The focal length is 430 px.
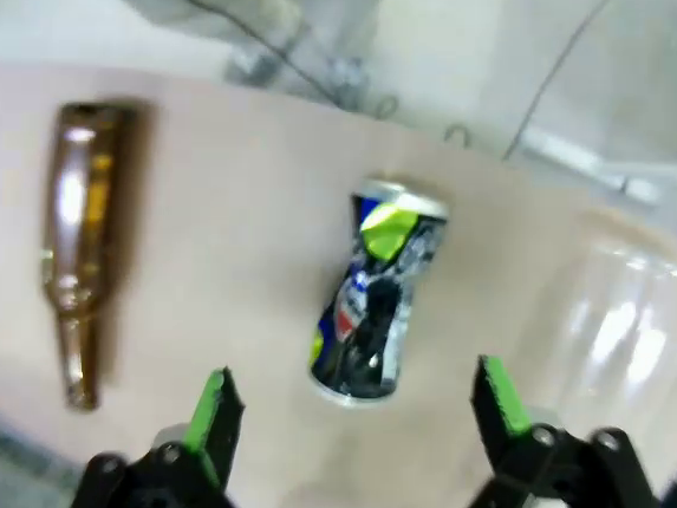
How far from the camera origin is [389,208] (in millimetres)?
201

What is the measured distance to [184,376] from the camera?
10.91 inches

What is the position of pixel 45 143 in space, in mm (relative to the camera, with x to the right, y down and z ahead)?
(-227, -89, 274)

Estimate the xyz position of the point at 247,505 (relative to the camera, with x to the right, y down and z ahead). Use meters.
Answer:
(-0.071, 0.195, 0.292)

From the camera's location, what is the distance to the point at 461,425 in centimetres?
24.7

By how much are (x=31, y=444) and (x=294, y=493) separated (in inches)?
11.42

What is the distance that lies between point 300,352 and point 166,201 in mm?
131

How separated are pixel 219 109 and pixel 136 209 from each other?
8.8cm

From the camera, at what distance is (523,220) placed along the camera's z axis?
9.15 inches

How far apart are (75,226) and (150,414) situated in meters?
0.15

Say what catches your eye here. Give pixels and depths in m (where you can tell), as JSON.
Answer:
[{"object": "ribbed clear bottle", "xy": [626, 323]}, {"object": "can", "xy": [372, 292], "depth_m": 0.208}, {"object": "glossy brown bottle", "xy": [77, 265], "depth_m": 0.248}]

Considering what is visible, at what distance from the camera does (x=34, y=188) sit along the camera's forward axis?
281mm

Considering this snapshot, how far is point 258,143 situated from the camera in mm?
251

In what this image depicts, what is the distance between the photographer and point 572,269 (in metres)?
0.23

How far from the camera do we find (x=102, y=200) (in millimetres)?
249
